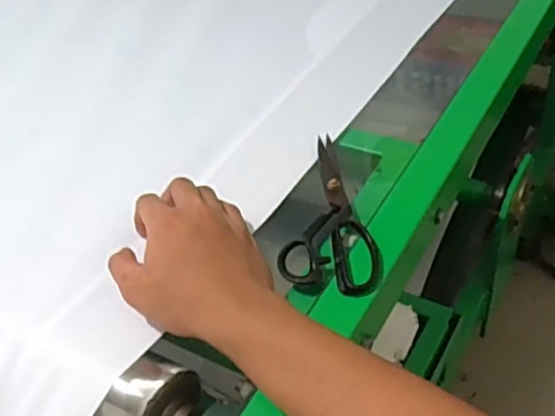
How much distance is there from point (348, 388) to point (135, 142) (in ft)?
1.242

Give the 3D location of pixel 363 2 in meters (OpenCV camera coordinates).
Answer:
(0.111, -0.260, 0.792)

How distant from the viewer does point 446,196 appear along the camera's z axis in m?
0.572

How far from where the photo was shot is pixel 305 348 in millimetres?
385

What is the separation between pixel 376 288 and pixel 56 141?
0.391 m

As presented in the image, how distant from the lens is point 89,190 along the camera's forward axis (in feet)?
1.954

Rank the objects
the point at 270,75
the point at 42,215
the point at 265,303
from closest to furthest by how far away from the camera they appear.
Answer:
the point at 265,303 → the point at 42,215 → the point at 270,75

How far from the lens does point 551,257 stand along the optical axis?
145.1cm

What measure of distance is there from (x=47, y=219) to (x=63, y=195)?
3.1 cm

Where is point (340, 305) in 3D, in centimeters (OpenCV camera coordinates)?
(4.9, 7.7, 46.3)

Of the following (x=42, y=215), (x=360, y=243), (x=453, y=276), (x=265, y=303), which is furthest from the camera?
(x=453, y=276)

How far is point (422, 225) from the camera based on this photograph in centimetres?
54.1

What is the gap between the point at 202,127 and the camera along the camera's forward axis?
65.3 cm

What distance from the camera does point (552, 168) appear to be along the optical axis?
1.341m

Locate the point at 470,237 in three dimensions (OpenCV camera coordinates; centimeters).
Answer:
(34.4, 5.4, 105.2)

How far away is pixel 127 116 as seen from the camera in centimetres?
66.9

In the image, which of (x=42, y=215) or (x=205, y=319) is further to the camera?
(x=42, y=215)

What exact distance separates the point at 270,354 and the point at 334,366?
0.044 metres

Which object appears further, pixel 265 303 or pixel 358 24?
pixel 358 24

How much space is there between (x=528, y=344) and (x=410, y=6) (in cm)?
89.4

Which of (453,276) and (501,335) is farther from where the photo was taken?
(501,335)

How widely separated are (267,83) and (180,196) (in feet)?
0.808

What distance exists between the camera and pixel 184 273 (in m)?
0.443
